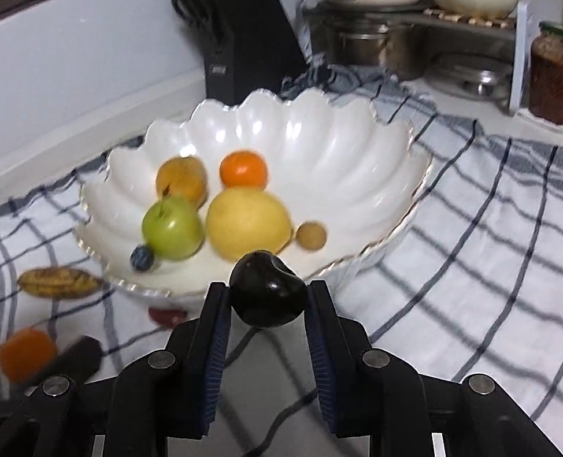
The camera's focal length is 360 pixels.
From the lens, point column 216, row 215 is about 25.0 centimetres away.
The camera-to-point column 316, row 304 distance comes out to 10.6 centimetres.
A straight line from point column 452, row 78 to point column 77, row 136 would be 63.8 centimetres long.
